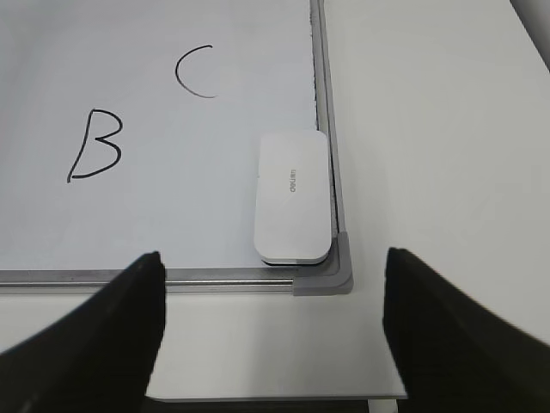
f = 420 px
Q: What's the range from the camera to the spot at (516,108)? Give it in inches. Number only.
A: 16.7
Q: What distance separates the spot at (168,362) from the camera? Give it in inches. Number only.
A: 11.9
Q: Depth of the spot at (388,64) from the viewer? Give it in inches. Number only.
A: 18.8
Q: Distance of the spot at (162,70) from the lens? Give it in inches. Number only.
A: 19.2
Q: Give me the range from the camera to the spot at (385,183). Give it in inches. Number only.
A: 15.1
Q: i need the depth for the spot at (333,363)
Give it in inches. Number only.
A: 11.7
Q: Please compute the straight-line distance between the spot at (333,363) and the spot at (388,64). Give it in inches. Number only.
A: 13.0
